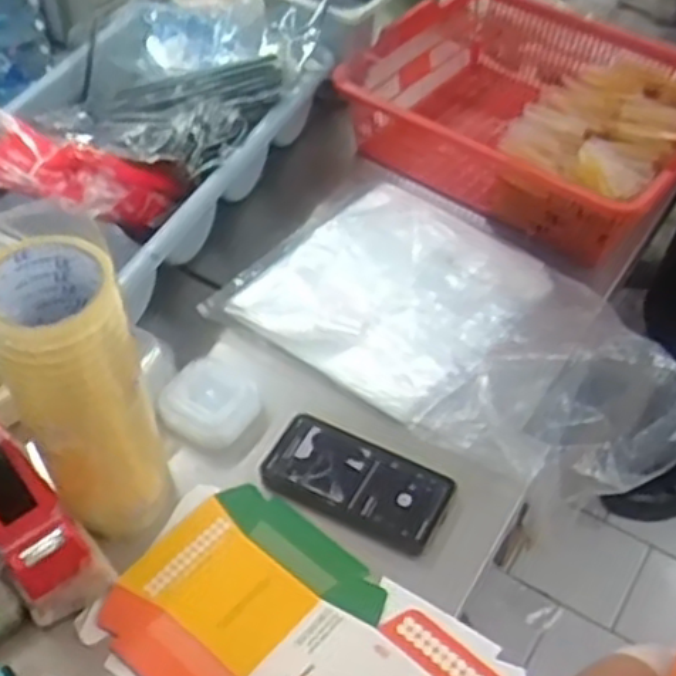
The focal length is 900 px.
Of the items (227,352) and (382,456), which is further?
(227,352)

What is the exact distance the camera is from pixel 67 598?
68.5 centimetres

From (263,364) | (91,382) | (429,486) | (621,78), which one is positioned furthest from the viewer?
(621,78)

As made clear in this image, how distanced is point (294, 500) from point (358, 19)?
63.1 cm

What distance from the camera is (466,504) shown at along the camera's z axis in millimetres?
781

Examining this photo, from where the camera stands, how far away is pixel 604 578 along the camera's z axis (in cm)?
170.7

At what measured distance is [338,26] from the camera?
1.104 m

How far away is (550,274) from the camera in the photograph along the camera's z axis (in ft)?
3.179

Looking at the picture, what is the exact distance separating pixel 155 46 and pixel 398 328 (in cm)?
51.1

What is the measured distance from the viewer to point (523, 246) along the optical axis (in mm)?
1003

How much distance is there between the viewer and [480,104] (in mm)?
1183

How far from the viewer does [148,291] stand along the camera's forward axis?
0.941m

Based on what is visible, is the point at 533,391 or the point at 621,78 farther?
the point at 621,78

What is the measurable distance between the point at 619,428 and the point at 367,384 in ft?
0.754

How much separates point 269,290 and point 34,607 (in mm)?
383

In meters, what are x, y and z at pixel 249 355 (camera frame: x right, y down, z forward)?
(-0.089, 0.018, 0.902)

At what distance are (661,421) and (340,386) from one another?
28.5cm

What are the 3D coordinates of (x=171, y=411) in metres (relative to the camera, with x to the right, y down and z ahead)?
(-0.151, 0.066, 0.812)

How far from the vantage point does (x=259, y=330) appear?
888mm

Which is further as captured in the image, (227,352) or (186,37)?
(186,37)

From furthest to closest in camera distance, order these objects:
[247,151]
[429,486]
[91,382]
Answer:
1. [247,151]
2. [429,486]
3. [91,382]

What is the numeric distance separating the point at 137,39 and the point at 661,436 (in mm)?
757

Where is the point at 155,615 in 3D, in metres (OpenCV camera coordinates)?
(-0.142, 0.216, 0.693)
